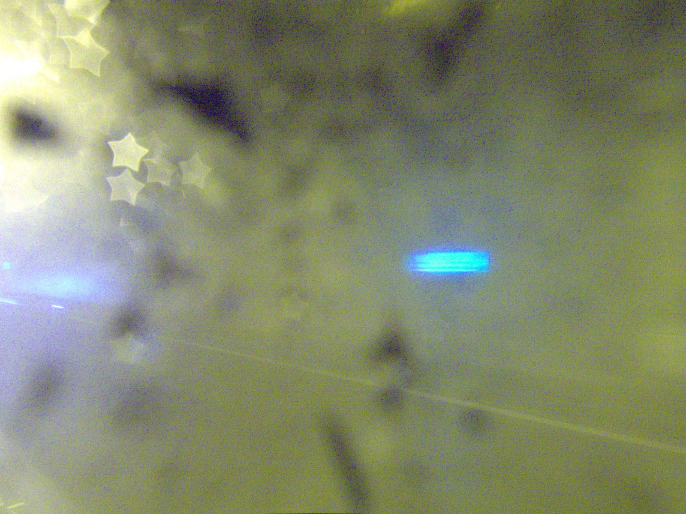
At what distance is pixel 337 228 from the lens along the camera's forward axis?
780cm

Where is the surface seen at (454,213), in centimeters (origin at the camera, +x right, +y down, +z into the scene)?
(164, -63, 643)

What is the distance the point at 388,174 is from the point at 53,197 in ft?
49.7

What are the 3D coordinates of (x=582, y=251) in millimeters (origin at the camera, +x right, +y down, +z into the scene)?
(2919, -64, 5407)

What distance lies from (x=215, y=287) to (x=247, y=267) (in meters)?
1.24

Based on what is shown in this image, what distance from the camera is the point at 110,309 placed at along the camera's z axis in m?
13.2

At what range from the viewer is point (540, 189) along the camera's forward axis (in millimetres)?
5677

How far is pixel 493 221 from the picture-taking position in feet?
20.0

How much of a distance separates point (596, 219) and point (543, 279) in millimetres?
914

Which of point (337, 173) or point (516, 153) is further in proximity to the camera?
point (337, 173)

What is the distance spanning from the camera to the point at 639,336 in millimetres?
4972

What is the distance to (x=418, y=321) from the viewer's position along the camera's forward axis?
21.6 ft

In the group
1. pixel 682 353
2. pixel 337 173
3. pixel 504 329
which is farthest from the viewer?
pixel 337 173

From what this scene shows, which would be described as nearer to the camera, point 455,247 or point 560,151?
point 560,151

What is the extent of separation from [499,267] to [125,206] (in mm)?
11306

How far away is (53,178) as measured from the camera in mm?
15167

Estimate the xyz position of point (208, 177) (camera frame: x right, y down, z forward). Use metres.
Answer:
(-3.22, -1.83, 10.05)

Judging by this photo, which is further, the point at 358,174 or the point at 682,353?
the point at 358,174

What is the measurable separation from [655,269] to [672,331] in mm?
667

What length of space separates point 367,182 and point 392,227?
895 mm

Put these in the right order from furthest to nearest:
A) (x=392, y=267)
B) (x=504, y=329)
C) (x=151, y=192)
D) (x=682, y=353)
(x=151, y=192) > (x=392, y=267) > (x=504, y=329) > (x=682, y=353)

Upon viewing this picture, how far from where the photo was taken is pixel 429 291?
656 centimetres

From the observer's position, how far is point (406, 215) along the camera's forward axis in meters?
6.89
